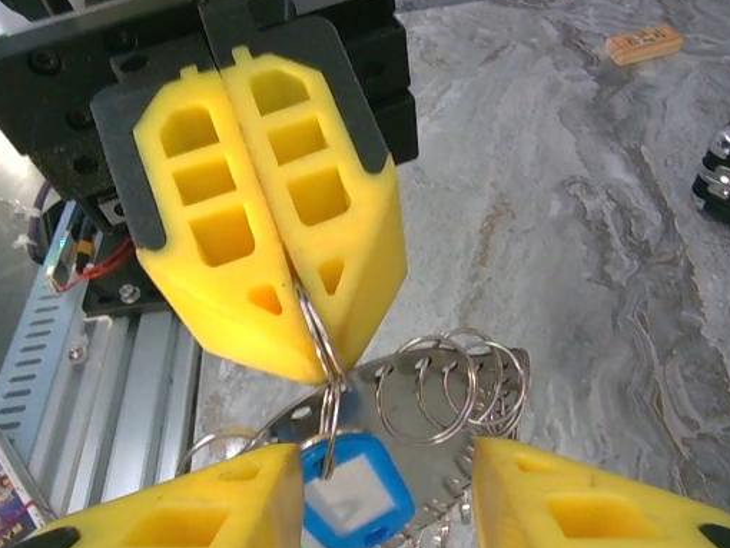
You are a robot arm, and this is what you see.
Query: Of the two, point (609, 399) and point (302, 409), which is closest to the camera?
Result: point (302, 409)
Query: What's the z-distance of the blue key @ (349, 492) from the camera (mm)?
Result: 108
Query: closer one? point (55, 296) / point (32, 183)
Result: point (55, 296)
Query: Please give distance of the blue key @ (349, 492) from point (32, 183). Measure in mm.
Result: 497
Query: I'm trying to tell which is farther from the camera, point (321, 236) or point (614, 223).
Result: point (614, 223)
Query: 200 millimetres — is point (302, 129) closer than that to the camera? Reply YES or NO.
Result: YES
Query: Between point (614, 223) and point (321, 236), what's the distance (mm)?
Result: 335
